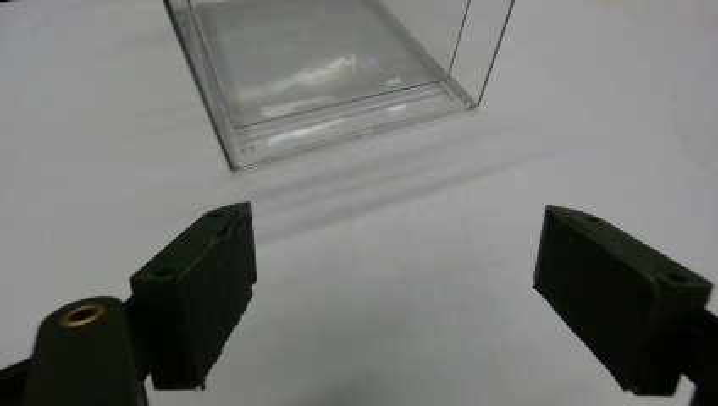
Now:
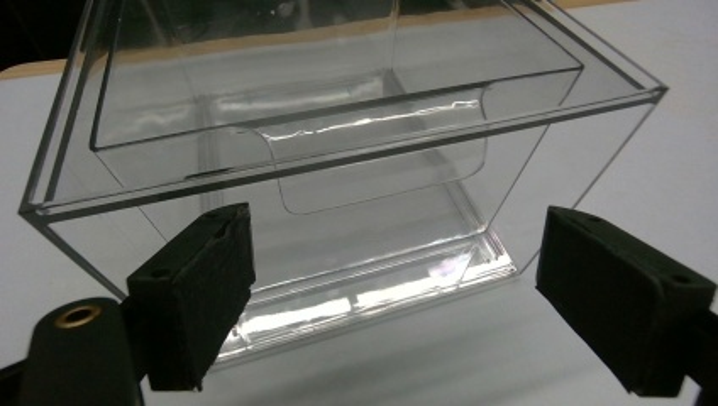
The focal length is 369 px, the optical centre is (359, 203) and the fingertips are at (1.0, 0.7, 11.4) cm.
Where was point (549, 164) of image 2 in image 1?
out of view
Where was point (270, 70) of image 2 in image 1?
out of view
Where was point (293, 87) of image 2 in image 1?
out of view
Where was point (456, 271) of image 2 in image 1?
[426, 107]
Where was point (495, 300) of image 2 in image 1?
[458, 125]
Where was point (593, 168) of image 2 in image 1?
out of view
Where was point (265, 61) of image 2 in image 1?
out of view
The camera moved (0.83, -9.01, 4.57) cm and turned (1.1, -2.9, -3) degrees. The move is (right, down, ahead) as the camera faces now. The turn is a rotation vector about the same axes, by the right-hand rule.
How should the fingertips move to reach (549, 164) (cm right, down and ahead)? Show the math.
Same point in image 1: out of view, so can't triangulate
Depth by eye ≈ 12.0 cm
Right of the camera = (x - centre x) × depth / focal length = (549 - 359) × 12.0 / 369 = 6.2 cm
Down from the camera = (y - centre y) × depth / focal length = (164 - 203) × 12.0 / 369 = -1.3 cm
Offset = (right, down, depth) - fingertips = (6.2, -1.3, 12.0) - (1.0, 0.7, 11.4) = (5.2, -2.0, 0.6) cm
Between the fingers? no
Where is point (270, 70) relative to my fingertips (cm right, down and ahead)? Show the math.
Same point in image 1: out of view, so can't triangulate
Depth by eye ≈ 26.3 cm
Right of the camera = (x - centre x) × depth / focal length = (270 - 359) × 26.3 / 369 = -6.3 cm
Down from the camera = (y - centre y) × depth / focal length = (70 - 203) × 26.3 / 369 = -9.5 cm
Offset = (right, down, depth) - fingertips = (-6.3, -9.5, 26.3) - (1.0, 0.7, 11.4) = (-7.3, -10.2, 14.9) cm
Between the fingers? no
